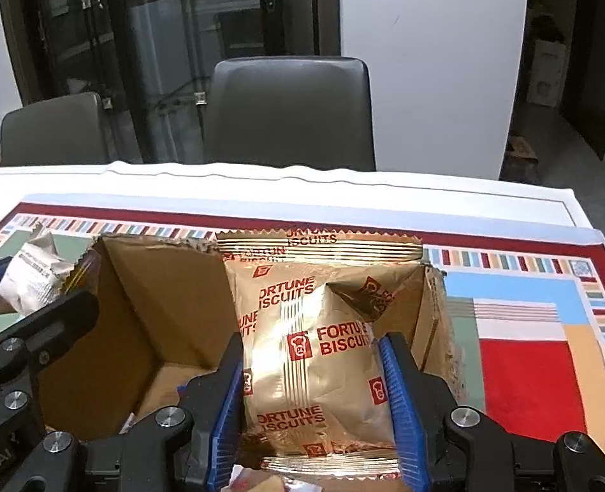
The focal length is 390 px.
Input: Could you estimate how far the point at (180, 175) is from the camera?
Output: Approximately 62.8cm
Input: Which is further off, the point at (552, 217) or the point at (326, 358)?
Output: The point at (552, 217)
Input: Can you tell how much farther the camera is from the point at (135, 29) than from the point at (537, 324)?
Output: Approximately 99.1cm
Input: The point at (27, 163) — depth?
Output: Approximately 79.1cm
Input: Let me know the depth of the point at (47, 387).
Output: Approximately 19.8cm
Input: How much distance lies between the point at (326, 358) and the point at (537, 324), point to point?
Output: Approximately 34.9cm
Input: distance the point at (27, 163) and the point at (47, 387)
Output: Approximately 84.6cm
